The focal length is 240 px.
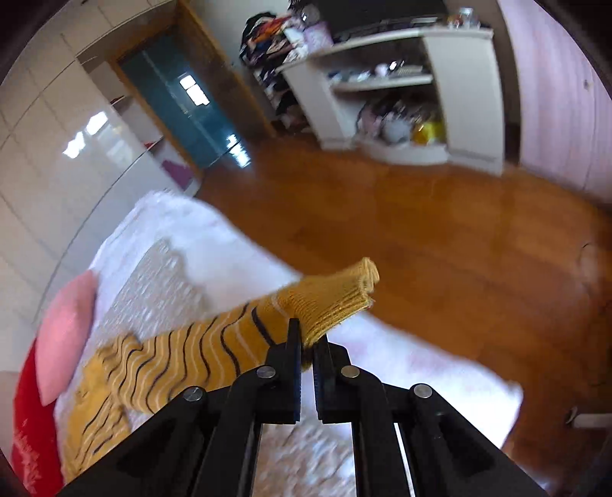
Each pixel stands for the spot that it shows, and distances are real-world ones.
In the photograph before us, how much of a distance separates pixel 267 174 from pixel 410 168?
1055 mm

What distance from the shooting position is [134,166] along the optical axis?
1481 mm

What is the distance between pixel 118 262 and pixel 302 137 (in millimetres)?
1765

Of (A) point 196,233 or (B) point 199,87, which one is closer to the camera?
(A) point 196,233

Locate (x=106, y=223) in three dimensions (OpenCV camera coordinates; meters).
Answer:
(-1.638, -0.330, 1.442)

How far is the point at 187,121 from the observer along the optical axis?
7.445 ft

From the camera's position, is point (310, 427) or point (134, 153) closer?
point (310, 427)

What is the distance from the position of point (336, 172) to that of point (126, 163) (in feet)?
5.57

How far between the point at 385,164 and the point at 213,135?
2.40m

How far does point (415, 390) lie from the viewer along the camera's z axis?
6.5cm

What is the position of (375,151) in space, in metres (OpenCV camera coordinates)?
(0.404, -0.617, 1.148)

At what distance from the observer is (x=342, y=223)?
1.01 metres

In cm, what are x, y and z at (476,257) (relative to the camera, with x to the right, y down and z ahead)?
(58.9, -2.1, 63.7)

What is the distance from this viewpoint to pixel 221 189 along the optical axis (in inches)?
75.97

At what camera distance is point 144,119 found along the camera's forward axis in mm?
1740

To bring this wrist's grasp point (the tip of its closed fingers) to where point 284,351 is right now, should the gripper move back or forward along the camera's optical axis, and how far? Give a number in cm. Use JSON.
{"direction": "back", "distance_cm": 3.7}

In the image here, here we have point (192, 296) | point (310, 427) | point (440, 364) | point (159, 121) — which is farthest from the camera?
point (159, 121)

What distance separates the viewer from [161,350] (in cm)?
24.3

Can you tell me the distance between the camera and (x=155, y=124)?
72.99 inches

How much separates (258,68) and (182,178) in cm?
137.0

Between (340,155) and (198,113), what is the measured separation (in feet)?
7.11

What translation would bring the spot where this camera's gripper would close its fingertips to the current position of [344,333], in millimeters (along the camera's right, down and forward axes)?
(37, 25, 71)

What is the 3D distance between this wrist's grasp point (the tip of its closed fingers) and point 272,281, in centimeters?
14.9

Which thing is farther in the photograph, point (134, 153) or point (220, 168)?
point (220, 168)

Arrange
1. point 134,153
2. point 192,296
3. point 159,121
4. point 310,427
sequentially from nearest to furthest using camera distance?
1. point 310,427
2. point 192,296
3. point 134,153
4. point 159,121

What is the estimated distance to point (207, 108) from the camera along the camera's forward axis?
2.36 m

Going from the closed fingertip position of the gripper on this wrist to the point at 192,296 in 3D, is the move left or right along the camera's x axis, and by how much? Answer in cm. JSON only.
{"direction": "left", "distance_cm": 14.7}
